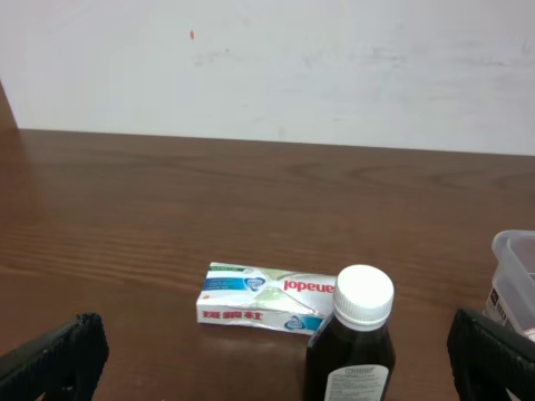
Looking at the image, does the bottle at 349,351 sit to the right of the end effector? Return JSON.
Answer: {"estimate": true}
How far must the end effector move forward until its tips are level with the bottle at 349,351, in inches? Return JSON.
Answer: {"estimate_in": 2.6}
